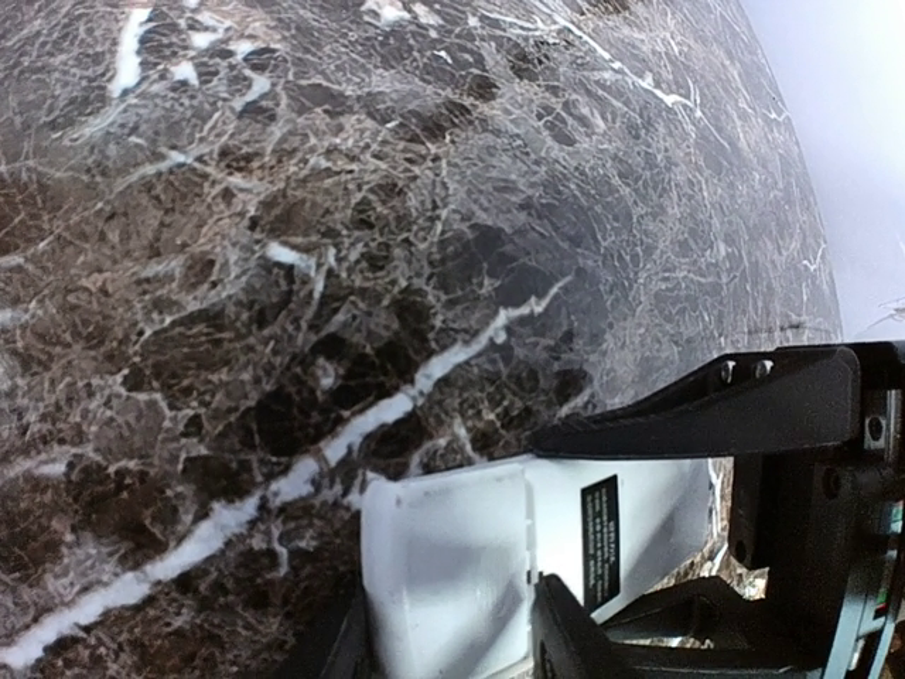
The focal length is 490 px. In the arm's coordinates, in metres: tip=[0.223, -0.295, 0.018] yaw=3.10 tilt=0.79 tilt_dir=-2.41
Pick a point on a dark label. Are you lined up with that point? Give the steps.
Dark label: at (601, 495)
Going straight down, the gripper lands at: (452, 598)
Gap right in the picture ≈ 0.045 m
Gap up in the picture ≈ 0.016 m
Picture right, in the arm's axes = (cos(yaw), sin(yaw)) = (cos(3.10), sin(3.10)) = (-0.999, 0.042)
Picture up, in the arm's axes = (-sin(yaw), cos(yaw)) = (-0.042, -0.999)
Move = gap right × picture right + gap up × picture up = 0.045 × (-0.999, 0.042) + 0.016 × (-0.042, -0.999) = (-0.046, -0.014) m
Target = tip + move = (0.223, -0.295) + (-0.046, -0.014) = (0.177, -0.309) m
Distance to move = √((-0.046)² + (-0.014)²) = 0.048 m
Lined up (within 0.02 m)? 0.048 ≥ 0.02, so no
